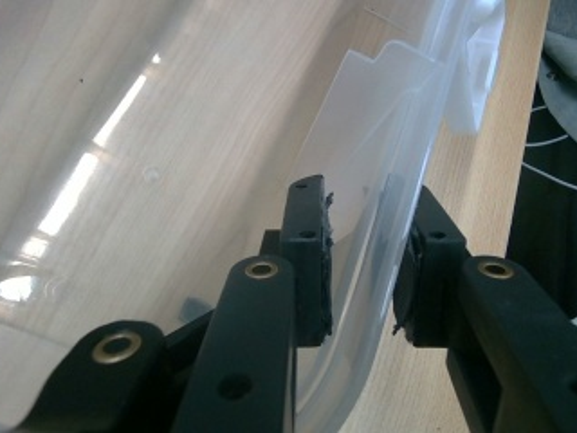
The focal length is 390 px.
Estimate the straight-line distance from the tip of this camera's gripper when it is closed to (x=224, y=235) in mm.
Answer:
76

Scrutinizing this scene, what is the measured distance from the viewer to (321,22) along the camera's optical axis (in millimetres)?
211

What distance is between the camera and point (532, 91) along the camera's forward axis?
0.228 meters

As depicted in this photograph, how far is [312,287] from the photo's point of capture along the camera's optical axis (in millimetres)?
84

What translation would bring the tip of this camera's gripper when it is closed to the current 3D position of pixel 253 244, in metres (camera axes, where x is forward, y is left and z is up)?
(0.063, 0.030, -0.017)

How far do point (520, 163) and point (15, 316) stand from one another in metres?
0.245

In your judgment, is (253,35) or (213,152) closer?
(213,152)

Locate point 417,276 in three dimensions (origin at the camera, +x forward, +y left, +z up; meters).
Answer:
(0.083, -0.028, -0.013)

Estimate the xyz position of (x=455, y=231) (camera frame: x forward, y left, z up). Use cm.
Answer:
(8.3, -3.7, -0.3)

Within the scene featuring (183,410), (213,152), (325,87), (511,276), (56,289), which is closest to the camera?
(183,410)

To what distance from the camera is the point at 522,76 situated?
22.9 cm

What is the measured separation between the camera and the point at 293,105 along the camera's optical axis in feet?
0.633

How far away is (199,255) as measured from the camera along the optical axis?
164 mm

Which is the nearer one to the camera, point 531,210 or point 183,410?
point 183,410

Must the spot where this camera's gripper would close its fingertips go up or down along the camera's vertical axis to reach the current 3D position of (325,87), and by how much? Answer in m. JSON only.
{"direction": "up", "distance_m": 0.061}

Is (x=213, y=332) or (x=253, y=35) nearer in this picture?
(x=213, y=332)

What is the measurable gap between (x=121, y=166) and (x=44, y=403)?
13.0cm

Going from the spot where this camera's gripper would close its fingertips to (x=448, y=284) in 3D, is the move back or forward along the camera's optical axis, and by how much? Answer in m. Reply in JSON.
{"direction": "back", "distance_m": 0.025}

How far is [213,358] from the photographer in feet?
0.187

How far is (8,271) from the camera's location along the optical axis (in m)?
0.151

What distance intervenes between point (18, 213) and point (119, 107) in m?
0.058

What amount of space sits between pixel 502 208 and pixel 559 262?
0.056m

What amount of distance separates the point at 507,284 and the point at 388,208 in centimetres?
3.2

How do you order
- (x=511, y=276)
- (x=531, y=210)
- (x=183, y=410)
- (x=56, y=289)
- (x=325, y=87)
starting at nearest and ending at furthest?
(x=183, y=410)
(x=511, y=276)
(x=56, y=289)
(x=325, y=87)
(x=531, y=210)

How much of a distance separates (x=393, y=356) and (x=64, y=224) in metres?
0.144

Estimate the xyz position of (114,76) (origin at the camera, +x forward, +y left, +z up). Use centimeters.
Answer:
(18.1, 7.6, 6.2)

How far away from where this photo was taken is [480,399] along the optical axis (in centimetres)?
6.6
